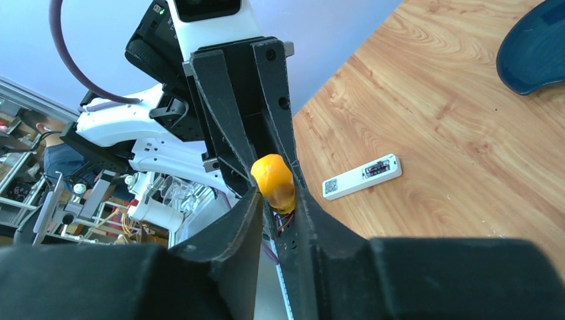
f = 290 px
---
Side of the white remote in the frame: right.
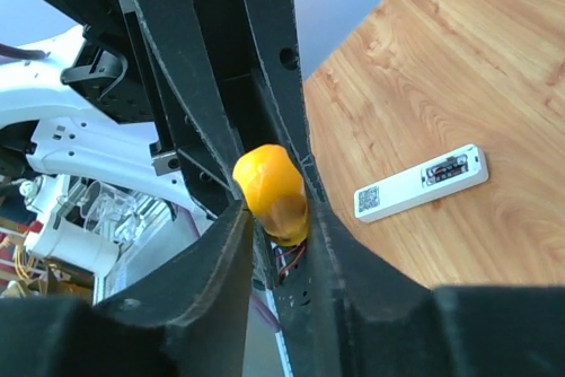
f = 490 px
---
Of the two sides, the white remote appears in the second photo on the right.
